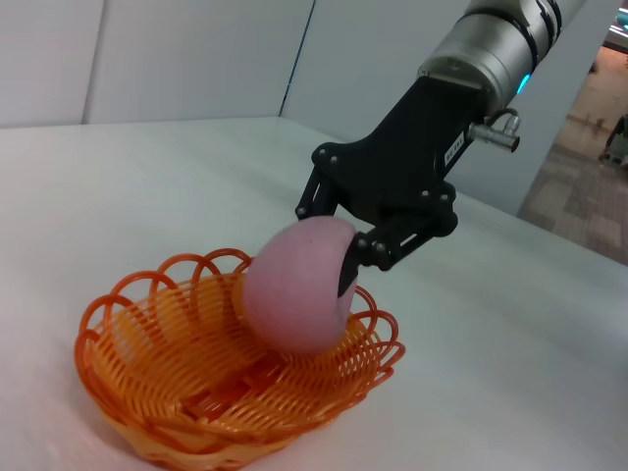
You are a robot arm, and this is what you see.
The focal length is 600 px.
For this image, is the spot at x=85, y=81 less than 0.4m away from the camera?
Nope

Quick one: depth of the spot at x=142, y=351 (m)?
0.291m

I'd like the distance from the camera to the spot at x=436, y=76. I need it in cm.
30.3cm

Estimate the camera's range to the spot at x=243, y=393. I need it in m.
0.294m

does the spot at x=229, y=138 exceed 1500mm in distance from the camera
Nope

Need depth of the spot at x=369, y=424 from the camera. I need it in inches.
12.8in

